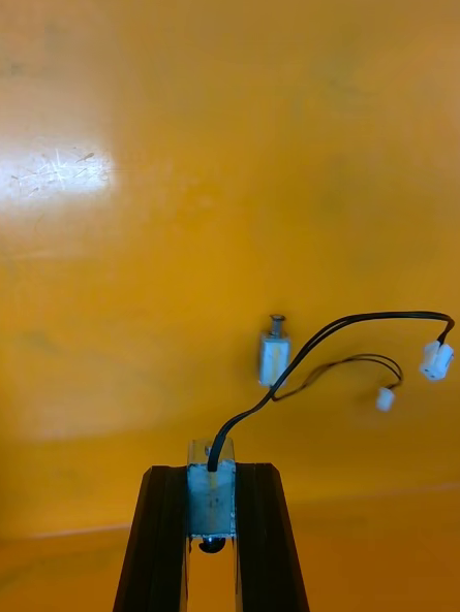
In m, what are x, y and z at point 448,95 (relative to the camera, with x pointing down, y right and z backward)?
(-0.077, 0.080, -0.147)

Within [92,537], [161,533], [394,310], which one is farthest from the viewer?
[92,537]

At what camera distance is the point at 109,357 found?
16.9cm

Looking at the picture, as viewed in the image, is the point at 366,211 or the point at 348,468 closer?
the point at 366,211

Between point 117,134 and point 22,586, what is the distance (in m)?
0.19

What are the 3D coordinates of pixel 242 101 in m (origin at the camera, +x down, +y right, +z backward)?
(-0.073, 0.004, -0.142)

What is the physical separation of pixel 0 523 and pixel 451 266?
9.15 inches

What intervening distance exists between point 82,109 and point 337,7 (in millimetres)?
95

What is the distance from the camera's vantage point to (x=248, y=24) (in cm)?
13.4

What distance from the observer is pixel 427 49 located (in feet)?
0.46

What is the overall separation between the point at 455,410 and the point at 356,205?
0.350 ft

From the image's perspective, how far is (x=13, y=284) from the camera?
0.511 ft

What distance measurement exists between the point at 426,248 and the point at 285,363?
7.3 cm

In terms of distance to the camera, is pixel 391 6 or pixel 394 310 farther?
pixel 394 310

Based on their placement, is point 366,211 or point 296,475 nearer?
point 366,211

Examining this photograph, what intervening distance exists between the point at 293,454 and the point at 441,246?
11.1 centimetres

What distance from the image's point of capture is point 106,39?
132 mm

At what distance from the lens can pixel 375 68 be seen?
0.465 feet

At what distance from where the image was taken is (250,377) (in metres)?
0.18

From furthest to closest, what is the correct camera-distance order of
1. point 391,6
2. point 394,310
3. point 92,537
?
point 92,537 → point 394,310 → point 391,6

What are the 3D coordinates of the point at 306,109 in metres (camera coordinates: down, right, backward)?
(-0.071, 0.028, -0.144)

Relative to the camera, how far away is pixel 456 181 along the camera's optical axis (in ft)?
0.51

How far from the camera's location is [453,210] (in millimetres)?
160
